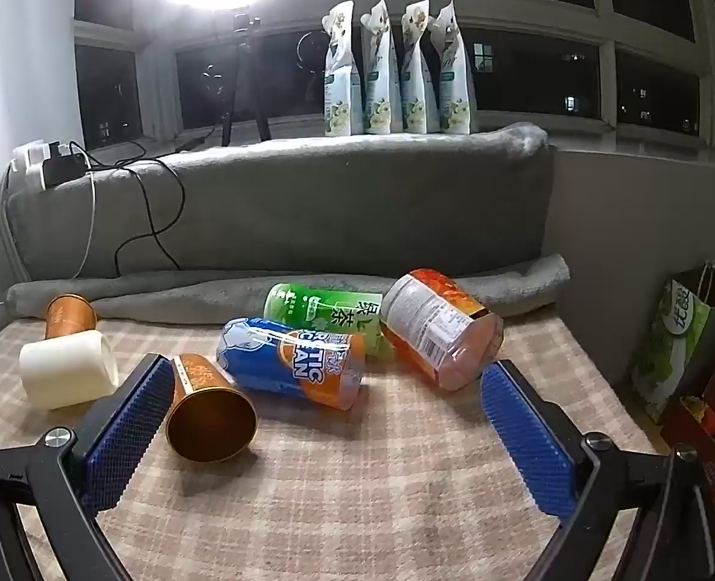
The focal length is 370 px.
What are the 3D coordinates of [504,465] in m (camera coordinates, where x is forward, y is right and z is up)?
(0.245, 0.113, -0.134)

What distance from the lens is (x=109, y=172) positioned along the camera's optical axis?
40.7 centimetres

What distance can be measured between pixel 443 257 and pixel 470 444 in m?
0.248

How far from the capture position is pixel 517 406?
0.085 metres

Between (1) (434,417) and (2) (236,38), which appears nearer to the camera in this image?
(1) (434,417)

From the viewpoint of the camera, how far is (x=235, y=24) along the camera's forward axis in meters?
0.412

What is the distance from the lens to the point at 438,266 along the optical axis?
462 mm

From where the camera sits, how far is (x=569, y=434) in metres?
0.071

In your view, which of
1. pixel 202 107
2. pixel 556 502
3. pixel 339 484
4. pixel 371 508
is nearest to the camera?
pixel 556 502

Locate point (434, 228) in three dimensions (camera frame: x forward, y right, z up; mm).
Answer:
(437, 93, 73)

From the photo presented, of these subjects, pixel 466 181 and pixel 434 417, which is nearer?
pixel 434 417

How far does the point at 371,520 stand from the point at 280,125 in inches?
45.11

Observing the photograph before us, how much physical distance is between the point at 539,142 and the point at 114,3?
3.928 feet

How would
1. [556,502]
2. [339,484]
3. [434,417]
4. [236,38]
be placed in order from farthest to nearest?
[236,38] > [434,417] > [339,484] > [556,502]

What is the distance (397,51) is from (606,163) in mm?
366

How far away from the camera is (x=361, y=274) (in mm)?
464

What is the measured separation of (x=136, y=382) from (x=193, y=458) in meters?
0.210

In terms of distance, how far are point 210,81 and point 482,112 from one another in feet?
2.997

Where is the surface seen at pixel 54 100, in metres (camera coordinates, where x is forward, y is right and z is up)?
(0.515, -0.643, 0.393)

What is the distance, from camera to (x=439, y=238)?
0.443m

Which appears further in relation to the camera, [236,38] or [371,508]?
[236,38]

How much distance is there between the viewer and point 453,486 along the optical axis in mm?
237

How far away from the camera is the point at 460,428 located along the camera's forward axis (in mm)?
287
